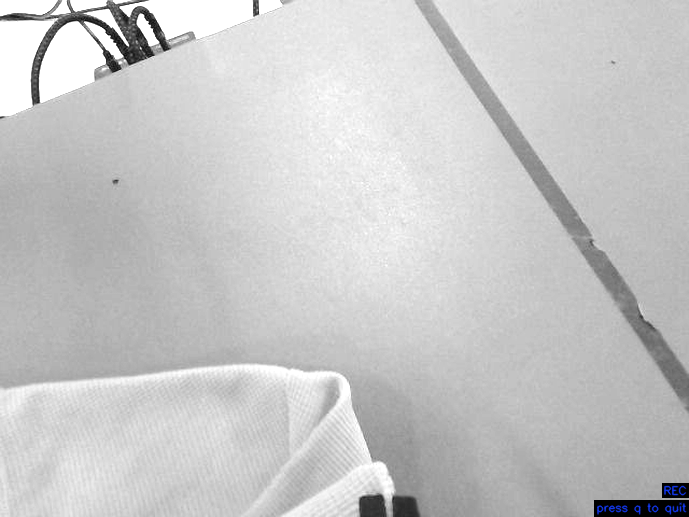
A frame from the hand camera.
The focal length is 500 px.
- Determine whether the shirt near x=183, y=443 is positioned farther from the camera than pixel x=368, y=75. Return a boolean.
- false
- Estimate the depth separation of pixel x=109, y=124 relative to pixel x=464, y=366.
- 2.7 inches, approximately.
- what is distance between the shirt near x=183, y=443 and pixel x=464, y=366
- It comes to 5.3 inches.
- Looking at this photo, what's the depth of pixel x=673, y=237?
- 9.8 inches or so.
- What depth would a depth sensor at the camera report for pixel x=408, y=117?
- Around 11.3 inches.
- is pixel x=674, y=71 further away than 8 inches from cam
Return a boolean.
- true
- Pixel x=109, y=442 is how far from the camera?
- About 9.2 inches from the camera.
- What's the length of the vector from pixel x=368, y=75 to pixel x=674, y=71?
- I get 6.9 inches.
